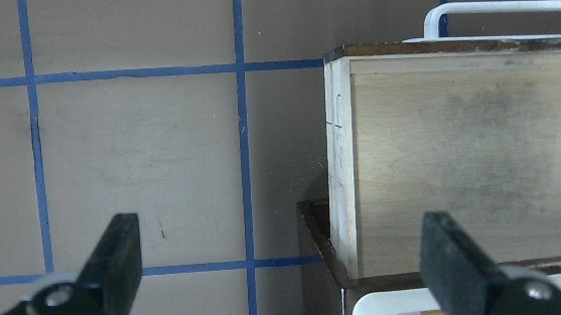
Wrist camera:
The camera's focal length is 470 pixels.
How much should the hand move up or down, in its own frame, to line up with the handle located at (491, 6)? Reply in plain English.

Go 69 millimeters up.

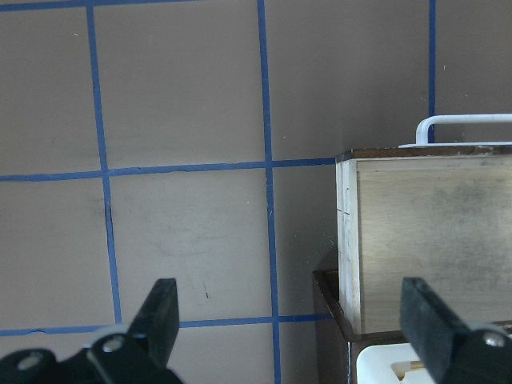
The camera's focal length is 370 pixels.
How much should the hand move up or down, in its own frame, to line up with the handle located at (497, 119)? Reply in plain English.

Go 64 millimeters up.

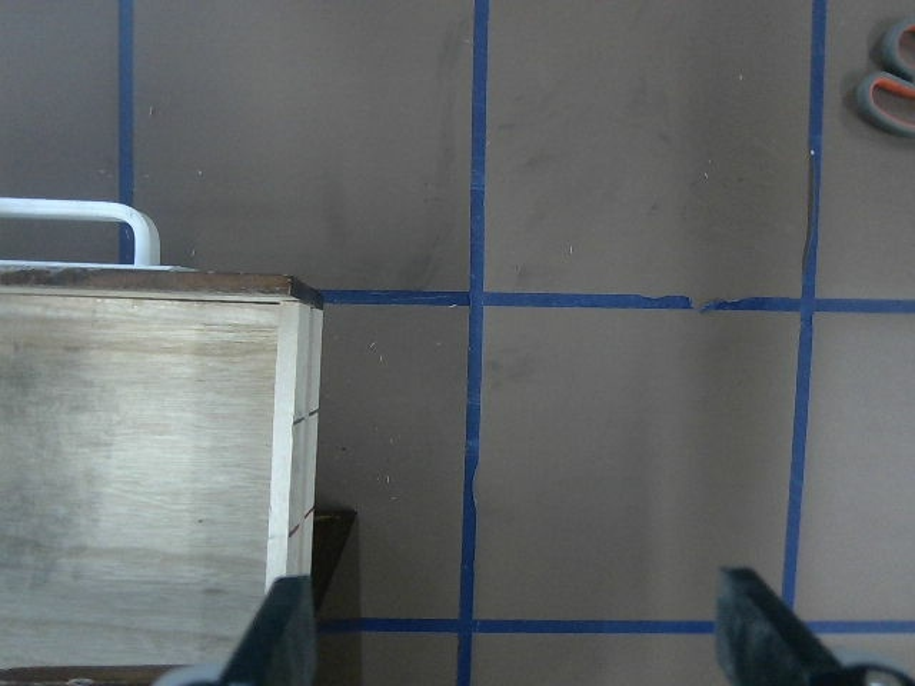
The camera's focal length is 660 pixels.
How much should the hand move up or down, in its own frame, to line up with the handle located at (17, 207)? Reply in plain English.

Go 107 millimeters up.

